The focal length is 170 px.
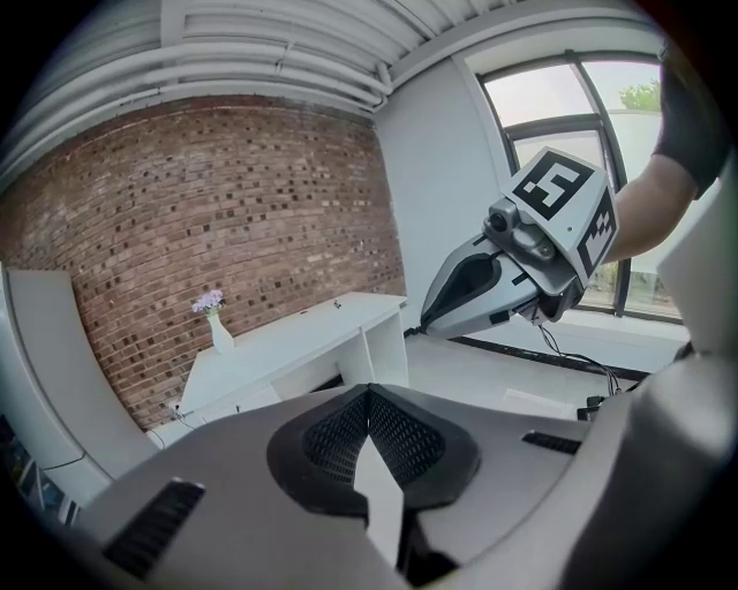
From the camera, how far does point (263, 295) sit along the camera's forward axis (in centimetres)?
108.0

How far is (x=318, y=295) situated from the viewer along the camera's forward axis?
1.34 m

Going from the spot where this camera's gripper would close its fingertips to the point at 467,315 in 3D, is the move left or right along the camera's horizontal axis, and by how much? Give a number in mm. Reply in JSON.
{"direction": "right", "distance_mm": 75}

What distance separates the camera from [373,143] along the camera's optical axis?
4.960 ft

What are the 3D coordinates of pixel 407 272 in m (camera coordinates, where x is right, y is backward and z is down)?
(0.437, -1.903, -0.267)

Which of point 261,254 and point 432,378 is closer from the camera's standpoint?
point 261,254

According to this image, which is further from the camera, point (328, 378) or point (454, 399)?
point (328, 378)

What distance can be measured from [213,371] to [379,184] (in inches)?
77.98

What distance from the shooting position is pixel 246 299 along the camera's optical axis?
1.01 metres

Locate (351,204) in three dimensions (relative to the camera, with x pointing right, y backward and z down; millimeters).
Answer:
(-151, -1439, -817)

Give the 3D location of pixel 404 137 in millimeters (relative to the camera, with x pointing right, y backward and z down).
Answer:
(360, -1374, -1595)

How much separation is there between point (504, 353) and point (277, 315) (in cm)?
192.3

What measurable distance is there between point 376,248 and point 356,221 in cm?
32.0

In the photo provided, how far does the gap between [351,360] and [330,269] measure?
2.371ft

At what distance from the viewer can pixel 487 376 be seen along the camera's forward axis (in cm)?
115.3

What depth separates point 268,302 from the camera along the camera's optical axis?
3.619ft

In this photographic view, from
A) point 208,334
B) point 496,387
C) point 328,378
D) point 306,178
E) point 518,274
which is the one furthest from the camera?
point 328,378

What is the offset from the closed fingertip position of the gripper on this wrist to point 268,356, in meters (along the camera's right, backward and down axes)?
(-0.448, -0.577, 0.212)

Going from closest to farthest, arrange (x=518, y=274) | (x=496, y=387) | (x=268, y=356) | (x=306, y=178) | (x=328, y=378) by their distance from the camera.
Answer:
(x=518, y=274), (x=268, y=356), (x=496, y=387), (x=306, y=178), (x=328, y=378)

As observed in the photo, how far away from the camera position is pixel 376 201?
1.61 m

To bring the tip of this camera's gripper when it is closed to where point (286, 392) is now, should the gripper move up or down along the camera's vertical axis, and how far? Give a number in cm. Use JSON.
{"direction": "down", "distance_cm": 66.4}

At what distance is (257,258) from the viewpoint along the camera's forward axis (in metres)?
1.03

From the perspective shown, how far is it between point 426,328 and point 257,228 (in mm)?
1251

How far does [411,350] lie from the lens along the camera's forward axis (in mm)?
1710

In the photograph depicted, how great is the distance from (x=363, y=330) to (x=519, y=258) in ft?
2.79

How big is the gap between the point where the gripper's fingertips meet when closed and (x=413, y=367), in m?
1.54

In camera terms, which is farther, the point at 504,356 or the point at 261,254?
the point at 504,356
